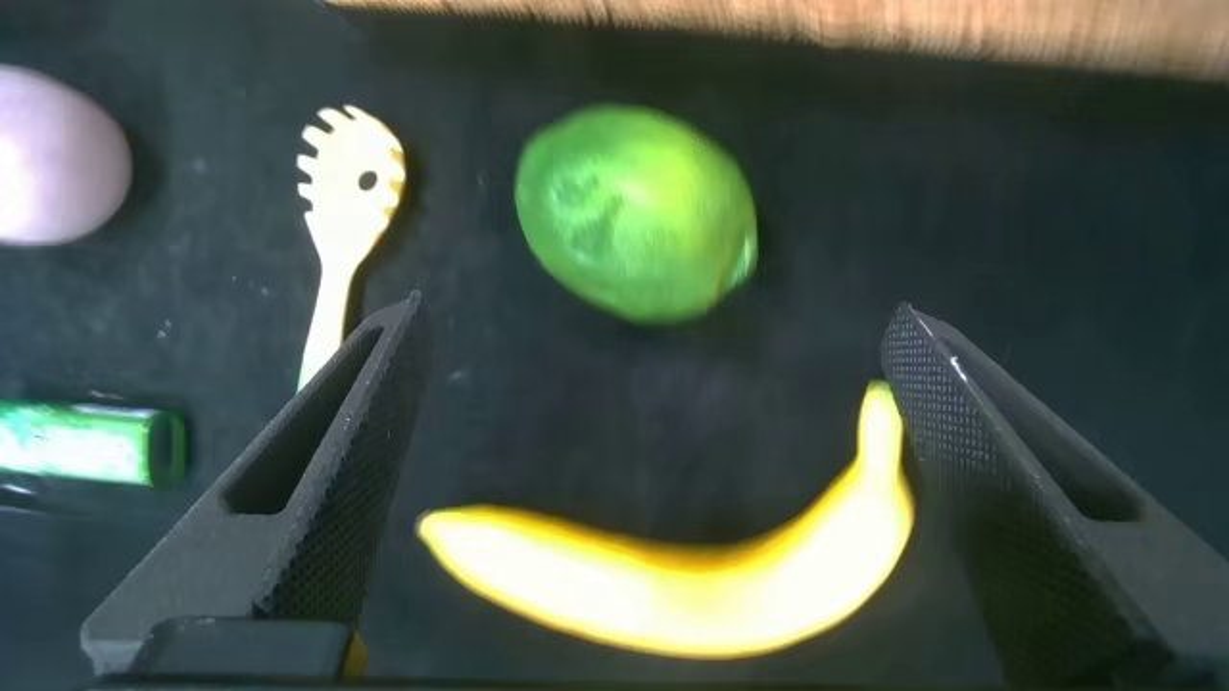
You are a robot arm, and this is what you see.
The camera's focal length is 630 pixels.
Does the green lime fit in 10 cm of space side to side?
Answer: Yes.
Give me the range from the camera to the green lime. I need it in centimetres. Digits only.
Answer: 18.3
